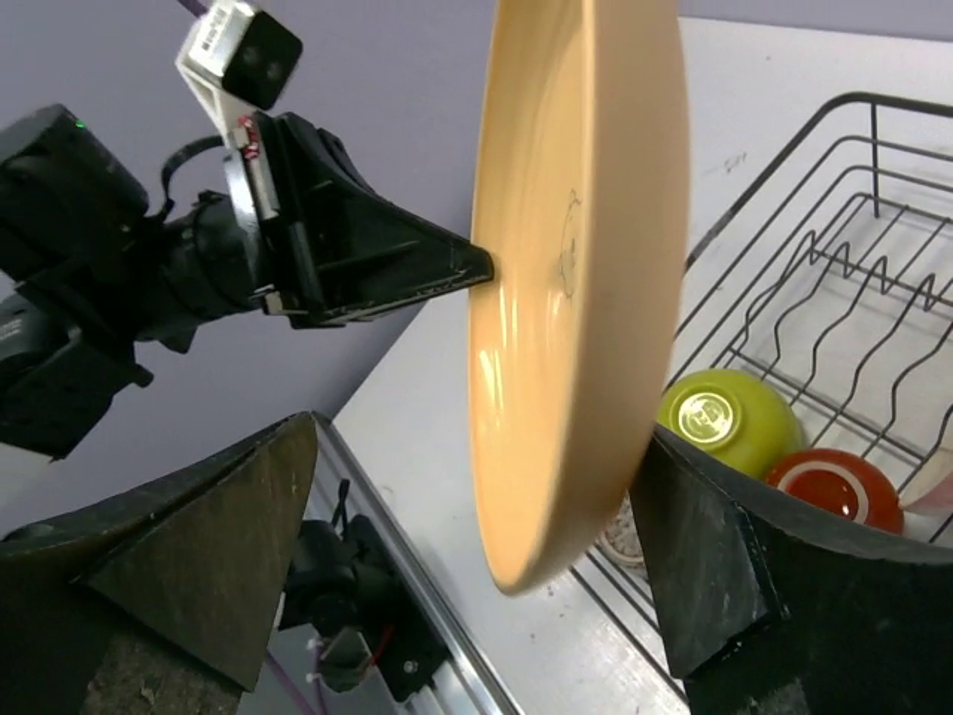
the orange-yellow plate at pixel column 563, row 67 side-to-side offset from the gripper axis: Right by 31 mm
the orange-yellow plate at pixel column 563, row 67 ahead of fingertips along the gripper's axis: 131 mm
